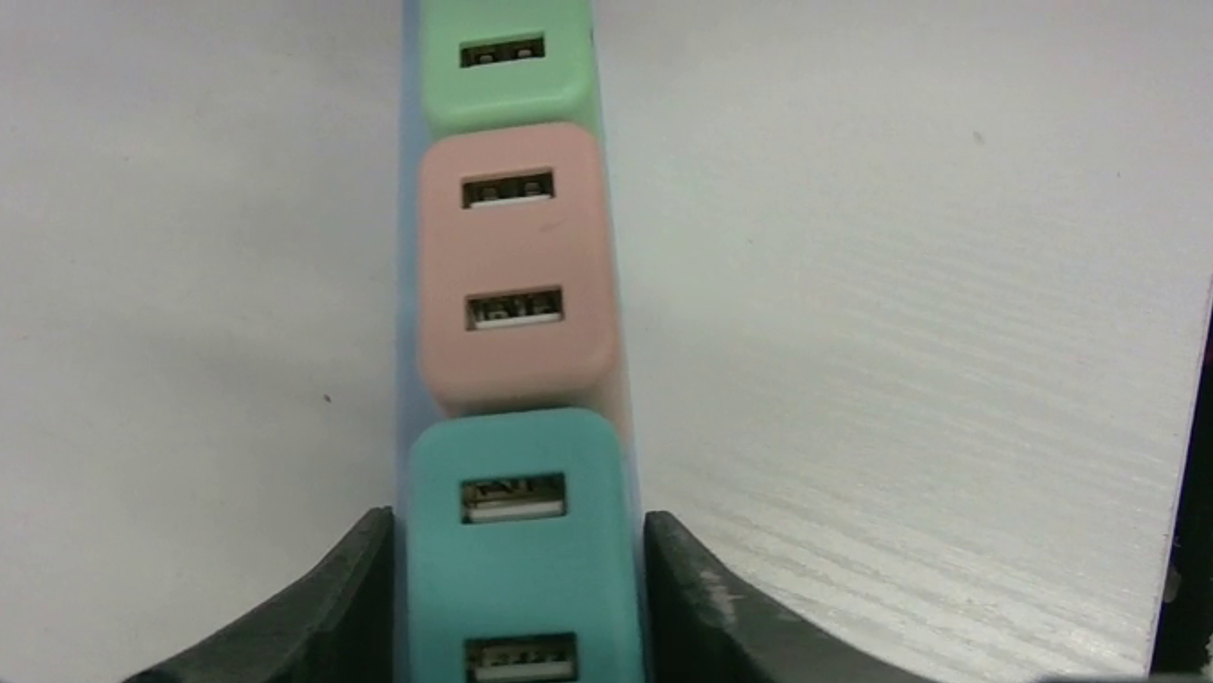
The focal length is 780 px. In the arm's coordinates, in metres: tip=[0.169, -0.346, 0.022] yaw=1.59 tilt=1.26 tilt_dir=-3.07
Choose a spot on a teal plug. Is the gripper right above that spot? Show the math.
Teal plug: at (525, 639)
Spot straight below the gripper: (530, 528)
Offset right in the image ≈ 0.008 m
Offset up in the image ≈ -0.027 m
Image right, in the arm's axes = (cos(yaw), sin(yaw)) = (cos(1.59), sin(1.59)) = (-0.019, 1.000)
Image up, in the arm's axes = (-sin(yaw), cos(yaw)) = (-1.000, -0.019)
Move = offset right * image right + offset up * image up = 0.008 * (-0.019, 1.000) + (-0.027) * (-1.000, -0.019) = (0.027, 0.009) m
Target = tip + move = (0.169, -0.346) + (0.027, 0.009) = (0.196, -0.337) m
Length of the move = sqrt(0.027^2 + 0.009^2) = 0.028 m
Lined up (within 0.02 m)? 0.028 >= 0.02, so no
